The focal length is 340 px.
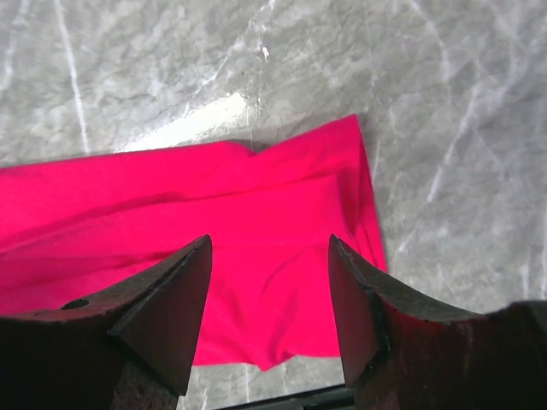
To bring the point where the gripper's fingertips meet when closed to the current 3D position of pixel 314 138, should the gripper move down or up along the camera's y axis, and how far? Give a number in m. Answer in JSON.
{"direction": "up", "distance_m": 0.062}

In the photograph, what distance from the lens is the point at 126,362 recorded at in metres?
0.069

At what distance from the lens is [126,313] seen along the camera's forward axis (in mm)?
70

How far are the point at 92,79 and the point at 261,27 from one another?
0.139 m

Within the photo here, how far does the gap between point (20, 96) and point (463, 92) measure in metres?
0.339

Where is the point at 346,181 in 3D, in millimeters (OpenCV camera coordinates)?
(46, -15, 234)

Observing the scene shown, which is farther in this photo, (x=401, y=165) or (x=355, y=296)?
(x=401, y=165)

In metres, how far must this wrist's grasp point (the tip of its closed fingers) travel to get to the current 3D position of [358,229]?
0.119

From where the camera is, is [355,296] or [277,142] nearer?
[355,296]

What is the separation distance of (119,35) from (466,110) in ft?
0.826

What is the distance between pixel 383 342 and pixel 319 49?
0.677 feet

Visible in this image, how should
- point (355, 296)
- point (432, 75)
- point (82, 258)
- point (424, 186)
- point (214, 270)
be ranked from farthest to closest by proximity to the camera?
1. point (82, 258)
2. point (214, 270)
3. point (424, 186)
4. point (432, 75)
5. point (355, 296)

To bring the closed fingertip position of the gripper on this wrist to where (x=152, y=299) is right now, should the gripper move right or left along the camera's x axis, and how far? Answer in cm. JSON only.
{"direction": "left", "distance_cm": 2.6}

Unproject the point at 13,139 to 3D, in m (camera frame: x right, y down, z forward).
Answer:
(-0.230, -0.055, 0.286)

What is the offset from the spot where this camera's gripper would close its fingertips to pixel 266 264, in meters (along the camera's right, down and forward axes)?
(-0.006, 0.031, 0.120)

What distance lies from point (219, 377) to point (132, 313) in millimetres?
289

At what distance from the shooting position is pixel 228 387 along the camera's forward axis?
1.060 feet

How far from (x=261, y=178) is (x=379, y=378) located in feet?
0.607

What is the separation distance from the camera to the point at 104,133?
0.886ft

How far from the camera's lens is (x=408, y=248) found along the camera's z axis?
254 millimetres

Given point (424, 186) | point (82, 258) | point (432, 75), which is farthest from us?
point (82, 258)

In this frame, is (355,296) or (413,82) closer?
(355,296)

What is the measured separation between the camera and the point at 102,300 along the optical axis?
78 millimetres

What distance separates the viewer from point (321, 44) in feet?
0.738

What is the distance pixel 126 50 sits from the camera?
24.8 centimetres

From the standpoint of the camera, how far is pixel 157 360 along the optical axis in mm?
86

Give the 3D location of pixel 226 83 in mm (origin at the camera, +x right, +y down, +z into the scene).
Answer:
(-39, -87, 243)
